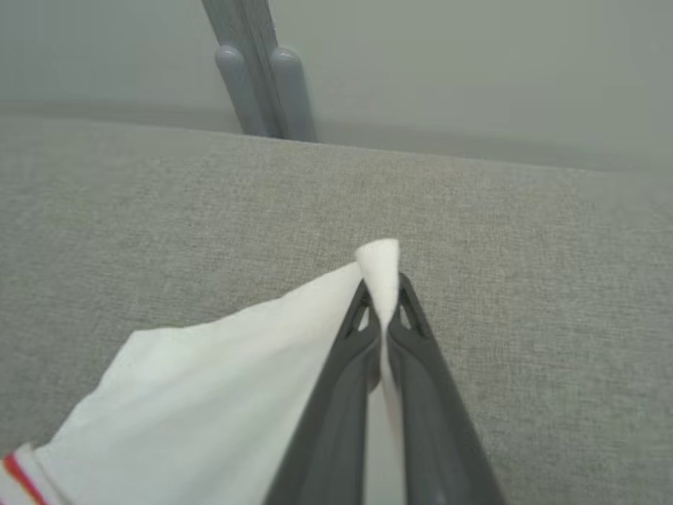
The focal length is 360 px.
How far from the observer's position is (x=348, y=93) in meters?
0.477

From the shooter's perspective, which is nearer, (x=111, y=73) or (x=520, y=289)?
(x=520, y=289)

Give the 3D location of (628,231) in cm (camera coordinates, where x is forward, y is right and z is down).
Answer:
(17.0, 14.9, -1.1)

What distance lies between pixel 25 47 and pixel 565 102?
0.725 meters

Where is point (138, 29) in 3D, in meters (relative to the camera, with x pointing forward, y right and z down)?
(0.458, -0.245, -0.276)

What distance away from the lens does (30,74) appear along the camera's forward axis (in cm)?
55.7

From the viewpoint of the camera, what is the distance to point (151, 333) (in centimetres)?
15.5

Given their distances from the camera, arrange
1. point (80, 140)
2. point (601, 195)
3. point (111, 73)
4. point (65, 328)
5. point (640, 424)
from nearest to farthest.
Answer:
point (640, 424)
point (65, 328)
point (601, 195)
point (80, 140)
point (111, 73)

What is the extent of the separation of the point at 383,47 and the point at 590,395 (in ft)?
1.339

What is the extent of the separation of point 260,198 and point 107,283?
0.079 m

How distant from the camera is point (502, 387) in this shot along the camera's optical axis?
137 millimetres

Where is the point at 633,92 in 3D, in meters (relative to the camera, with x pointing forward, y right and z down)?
(0.383, 0.347, -0.188)

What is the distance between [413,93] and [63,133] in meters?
0.372

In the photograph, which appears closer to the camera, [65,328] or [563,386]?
[563,386]

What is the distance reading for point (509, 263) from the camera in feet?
0.536

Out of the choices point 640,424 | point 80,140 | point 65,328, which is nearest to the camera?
point 640,424

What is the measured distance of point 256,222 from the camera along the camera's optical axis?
183 mm

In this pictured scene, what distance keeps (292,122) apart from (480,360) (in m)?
0.466

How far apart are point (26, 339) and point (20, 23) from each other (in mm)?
541

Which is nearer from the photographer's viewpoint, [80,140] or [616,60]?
[80,140]

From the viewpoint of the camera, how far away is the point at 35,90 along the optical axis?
588 mm

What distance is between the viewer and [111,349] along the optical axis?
0.154 meters

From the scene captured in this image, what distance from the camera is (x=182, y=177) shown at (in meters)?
0.202
